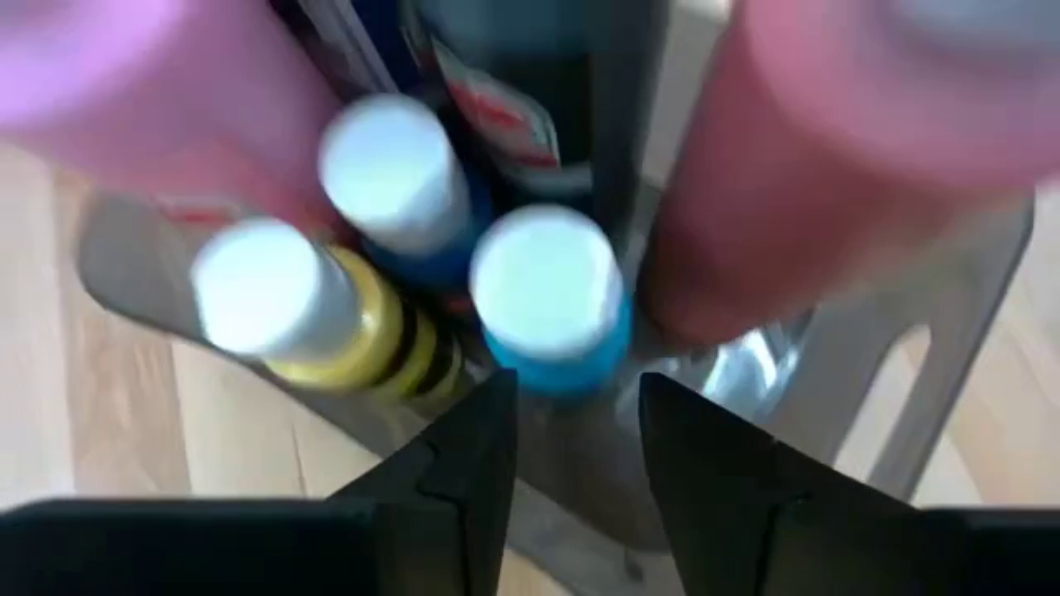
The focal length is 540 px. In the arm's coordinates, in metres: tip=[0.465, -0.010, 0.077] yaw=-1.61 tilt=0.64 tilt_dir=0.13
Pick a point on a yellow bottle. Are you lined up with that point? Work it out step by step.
Yellow bottle: at (303, 312)
Spot straight below the gripper: (583, 395)
Error right in the picture ≈ -0.052 m
Error up in the picture ≈ 0.013 m
Picture right, in the arm's axes = (cos(yaw), sin(yaw)) = (cos(-1.61), sin(-1.61)) = (-0.039, -0.999)
Picture up, in the arm's axes = (-sin(yaw), cos(yaw)) = (0.999, -0.039)
Move = error right × picture right + error up × picture up = -0.052 × (-0.039, -0.999) + 0.013 × (0.999, -0.039) = (0.015, 0.051) m
Target = tip + move = (0.465, -0.010) + (0.015, 0.051) = (0.480, 0.041) m
Length of the move = √(0.015² + 0.051²) = 0.053 m
Lined up (within 0.02 m)? 0.053 ≥ 0.02, so no
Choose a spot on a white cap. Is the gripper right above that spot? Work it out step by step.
White cap: at (547, 275)
Spot straight below the gripper: (583, 395)
Error right in the picture ≈ -0.006 m
Error up in the picture ≈ 0.020 m
Picture right, in the arm's axes = (cos(yaw), sin(yaw)) = (cos(-1.61), sin(-1.61)) = (-0.039, -0.999)
Picture up, in the arm's axes = (-sin(yaw), cos(yaw)) = (0.999, -0.039)
Move = error right × picture right + error up × picture up = -0.006 × (-0.039, -0.999) + 0.020 × (0.999, -0.039) = (0.020, 0.005) m
Target = tip + move = (0.465, -0.010) + (0.020, 0.005) = (0.485, -0.005) m
Length of the move = √(0.020² + 0.005²) = 0.021 m
Lined up (within 0.02 m)? 0.021 ≥ 0.02, so no
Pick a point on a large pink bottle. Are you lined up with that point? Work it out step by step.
Large pink bottle: at (168, 96)
Spot straight below the gripper: (583, 395)
Error right in the picture ≈ -0.061 m
Error up in the picture ≈ 0.040 m
Picture right, in the arm's axes = (cos(yaw), sin(yaw)) = (cos(-1.61), sin(-1.61)) = (-0.039, -0.999)
Picture up, in the arm's axes = (-sin(yaw), cos(yaw)) = (0.999, -0.039)
Move = error right × picture right + error up × picture up = -0.061 × (-0.039, -0.999) + 0.040 × (0.999, -0.039) = (0.042, 0.059) m
Target = tip + move = (0.465, -0.010) + (0.042, 0.059) = (0.507, 0.049) m
Length of the move = √(0.042² + 0.059²) = 0.072 m
Lined up (within 0.02 m)? 0.072 ≥ 0.02, so no
